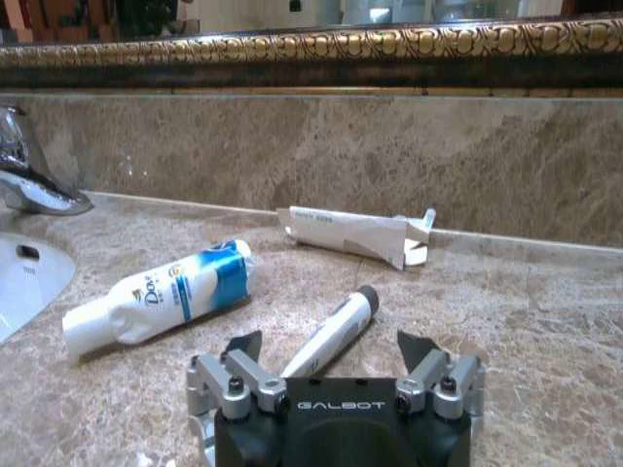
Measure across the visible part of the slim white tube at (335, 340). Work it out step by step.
Actual span ≈ 2.4 cm
Edge pixels: (320, 325), (345, 349)
Span in pixels = sqrt((345 - 320)^2 + (349 - 325)^2) = 35 px
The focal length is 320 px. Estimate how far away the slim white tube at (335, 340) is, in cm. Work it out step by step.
Distance = focal length * actual span / span in pixels = 320 * 2.4 / 35 = 21.9 cm
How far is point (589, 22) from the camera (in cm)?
30.2
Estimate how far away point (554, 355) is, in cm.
23.2
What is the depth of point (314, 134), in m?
0.41
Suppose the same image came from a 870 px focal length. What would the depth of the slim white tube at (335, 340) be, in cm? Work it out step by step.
Distance = focal length * actual span / span in pixels = 870 * 2.4 / 35 = 59.7 cm
